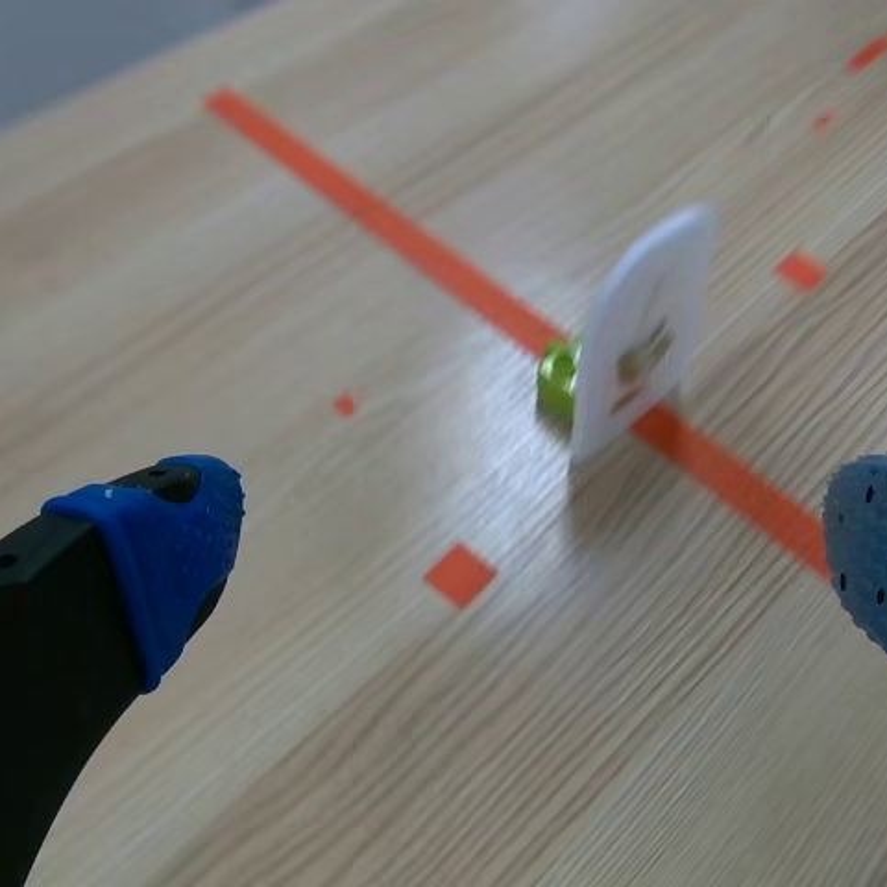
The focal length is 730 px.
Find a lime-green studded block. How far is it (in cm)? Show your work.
Location: (558, 364)
Edges: (553, 415), (560, 342)
Apparent size = √((560 − 553)² + (415 − 342)²) = 73 px
Physical size ≈ 3.0 cm
Distance = focal length × physical size / apparent size = 730 × 3.0 / 73 = 30.0 cm
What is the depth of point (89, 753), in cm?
8.2
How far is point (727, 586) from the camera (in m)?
0.258
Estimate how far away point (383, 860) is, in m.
0.217
